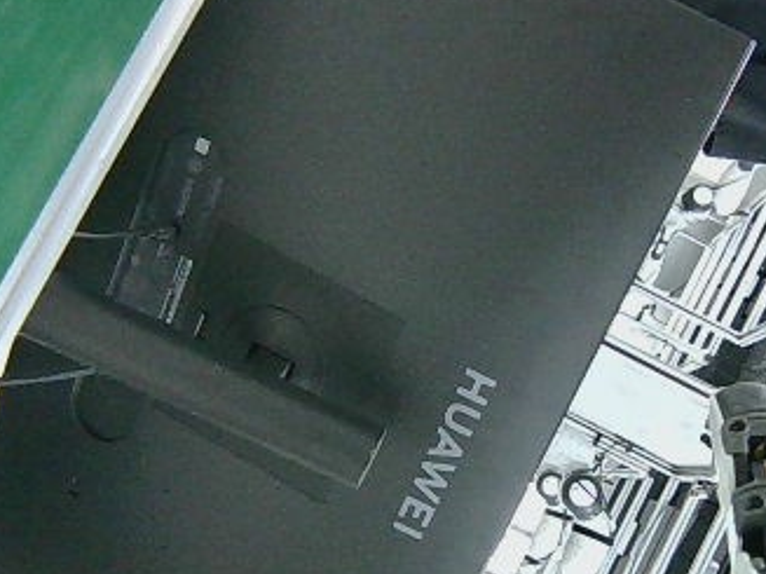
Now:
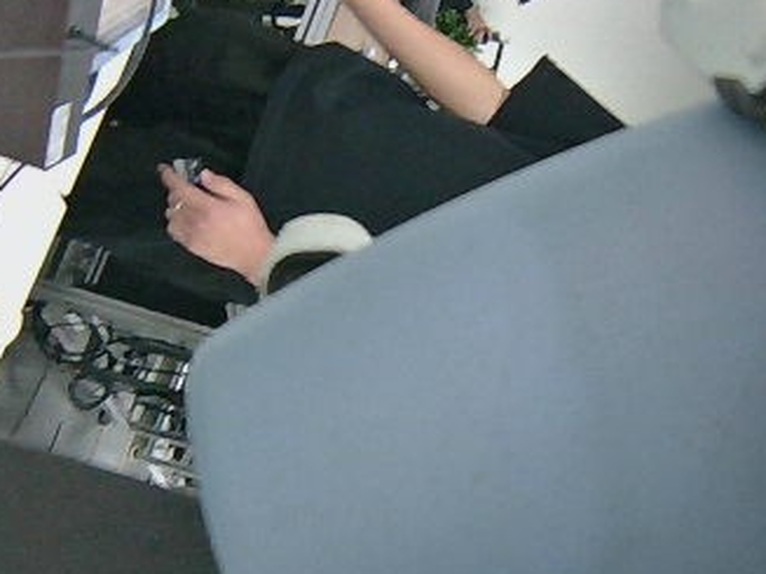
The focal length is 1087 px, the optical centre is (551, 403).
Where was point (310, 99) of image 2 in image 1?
out of view
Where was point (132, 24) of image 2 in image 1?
out of view
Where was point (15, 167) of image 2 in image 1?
out of view
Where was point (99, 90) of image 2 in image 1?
out of view
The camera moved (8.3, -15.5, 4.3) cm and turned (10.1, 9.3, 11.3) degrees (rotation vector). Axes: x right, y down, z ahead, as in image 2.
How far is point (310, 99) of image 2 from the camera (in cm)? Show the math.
Match in image 1: out of view, so can't triangulate
Estimated depth ~ 151.1 cm
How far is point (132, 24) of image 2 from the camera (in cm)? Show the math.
Match in image 1: out of view, so can't triangulate
Estimated depth ~ 110.0 cm
